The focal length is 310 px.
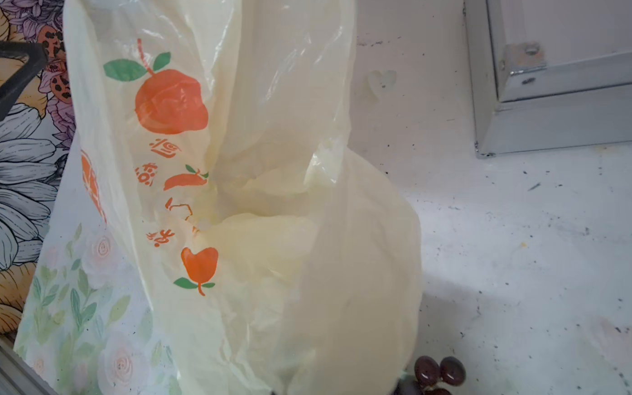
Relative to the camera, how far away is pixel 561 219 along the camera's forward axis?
0.279 metres

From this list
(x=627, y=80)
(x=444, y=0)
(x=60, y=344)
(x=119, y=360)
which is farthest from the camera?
(x=60, y=344)

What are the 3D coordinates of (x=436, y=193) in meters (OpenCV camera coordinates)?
(0.122, -0.004, 0.318)

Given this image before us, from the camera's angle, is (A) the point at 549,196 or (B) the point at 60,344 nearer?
(A) the point at 549,196

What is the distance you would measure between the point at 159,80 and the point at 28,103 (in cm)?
61.0

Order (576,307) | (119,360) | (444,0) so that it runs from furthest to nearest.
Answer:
1. (119,360)
2. (444,0)
3. (576,307)

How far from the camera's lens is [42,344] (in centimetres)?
52.9

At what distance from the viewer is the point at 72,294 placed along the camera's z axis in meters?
0.517

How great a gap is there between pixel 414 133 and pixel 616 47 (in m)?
0.190

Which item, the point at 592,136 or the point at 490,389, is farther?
the point at 490,389

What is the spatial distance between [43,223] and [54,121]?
0.202 m

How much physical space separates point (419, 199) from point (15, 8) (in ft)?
2.465

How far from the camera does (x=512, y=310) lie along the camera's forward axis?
0.283 metres

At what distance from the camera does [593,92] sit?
0.174 meters

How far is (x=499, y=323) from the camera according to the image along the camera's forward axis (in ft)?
0.936

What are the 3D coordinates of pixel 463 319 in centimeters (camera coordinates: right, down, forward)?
(13.7, 10.6, 29.6)

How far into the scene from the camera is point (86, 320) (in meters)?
0.494

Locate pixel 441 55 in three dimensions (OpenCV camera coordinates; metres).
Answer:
(0.135, -0.144, 0.333)

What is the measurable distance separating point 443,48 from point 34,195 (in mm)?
776

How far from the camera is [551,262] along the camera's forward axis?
27.7 cm

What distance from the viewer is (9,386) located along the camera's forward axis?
1.803 feet

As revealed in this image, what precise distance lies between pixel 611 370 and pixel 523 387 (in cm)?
6.3
